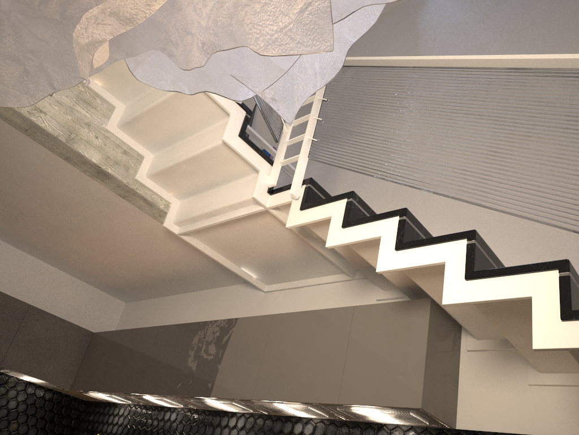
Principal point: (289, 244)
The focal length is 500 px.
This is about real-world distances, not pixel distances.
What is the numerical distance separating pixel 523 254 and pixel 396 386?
1.00 metres

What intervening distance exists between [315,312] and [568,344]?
1.59 metres

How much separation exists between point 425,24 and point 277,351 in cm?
305

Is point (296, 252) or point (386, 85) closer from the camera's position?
point (386, 85)

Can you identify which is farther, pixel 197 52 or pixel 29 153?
pixel 29 153

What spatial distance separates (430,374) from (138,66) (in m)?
1.91

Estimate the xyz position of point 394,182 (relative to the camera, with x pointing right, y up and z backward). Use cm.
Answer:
(45, 27, -212)

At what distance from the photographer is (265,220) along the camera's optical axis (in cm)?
296

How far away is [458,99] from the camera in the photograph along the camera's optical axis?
2110 mm

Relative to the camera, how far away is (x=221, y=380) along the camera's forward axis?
3.09 metres

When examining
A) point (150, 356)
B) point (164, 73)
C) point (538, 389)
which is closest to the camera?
point (164, 73)

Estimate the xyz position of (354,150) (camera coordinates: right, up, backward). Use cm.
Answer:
(31, 45, -239)

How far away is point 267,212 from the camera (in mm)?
2884

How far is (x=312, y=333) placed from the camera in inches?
110

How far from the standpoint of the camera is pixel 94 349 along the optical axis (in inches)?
172

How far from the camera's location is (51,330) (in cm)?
426

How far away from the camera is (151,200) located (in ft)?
10.5

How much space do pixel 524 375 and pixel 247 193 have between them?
5.49 feet

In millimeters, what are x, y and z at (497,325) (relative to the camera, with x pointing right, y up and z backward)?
(792, -308, -1909)

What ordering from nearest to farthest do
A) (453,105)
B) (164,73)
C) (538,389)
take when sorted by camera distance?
(164,73), (453,105), (538,389)

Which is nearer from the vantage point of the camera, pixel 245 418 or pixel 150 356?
pixel 245 418

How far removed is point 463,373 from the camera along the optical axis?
2.51 metres

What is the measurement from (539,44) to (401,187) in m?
1.27
